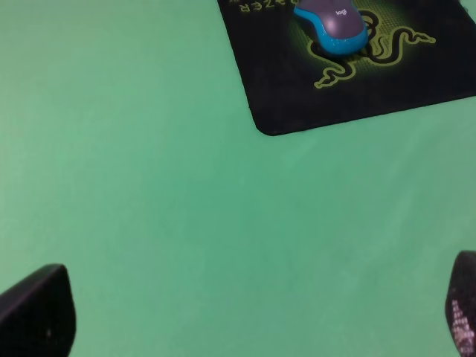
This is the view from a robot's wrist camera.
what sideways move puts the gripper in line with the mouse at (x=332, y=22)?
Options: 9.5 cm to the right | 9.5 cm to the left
9.5 cm to the right
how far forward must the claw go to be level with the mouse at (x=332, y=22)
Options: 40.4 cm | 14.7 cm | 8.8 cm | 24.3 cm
40.4 cm
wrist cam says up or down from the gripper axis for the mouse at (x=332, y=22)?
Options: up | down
up
